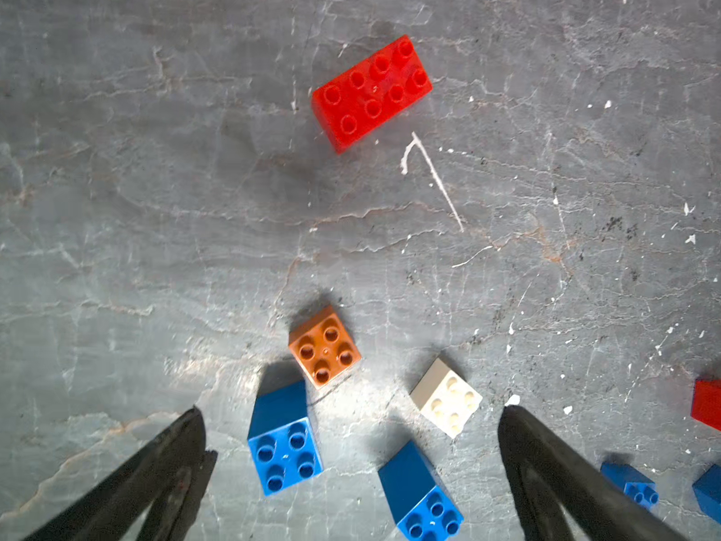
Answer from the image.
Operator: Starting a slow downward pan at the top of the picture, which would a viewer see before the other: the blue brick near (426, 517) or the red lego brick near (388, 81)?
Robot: the red lego brick
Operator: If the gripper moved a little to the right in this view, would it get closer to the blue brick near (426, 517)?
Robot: yes
